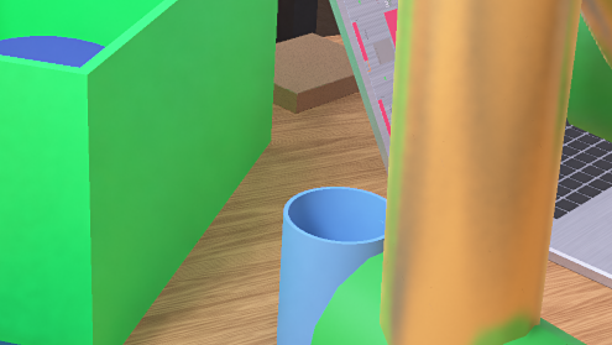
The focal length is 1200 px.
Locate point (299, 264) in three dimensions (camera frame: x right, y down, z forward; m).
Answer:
(-0.004, 0.060, 0.792)

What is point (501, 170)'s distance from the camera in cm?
51.5

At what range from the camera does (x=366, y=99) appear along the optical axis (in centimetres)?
105.4

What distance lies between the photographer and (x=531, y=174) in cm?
52.2

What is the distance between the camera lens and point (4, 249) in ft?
2.522

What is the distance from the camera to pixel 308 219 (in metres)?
0.843

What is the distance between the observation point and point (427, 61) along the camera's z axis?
1.649ft

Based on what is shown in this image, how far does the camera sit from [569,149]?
113.3 centimetres

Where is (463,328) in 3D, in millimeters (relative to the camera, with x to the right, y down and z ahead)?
(71, 71, 552)

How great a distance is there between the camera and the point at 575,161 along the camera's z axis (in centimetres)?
111.0

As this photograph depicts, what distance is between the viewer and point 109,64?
72.7cm
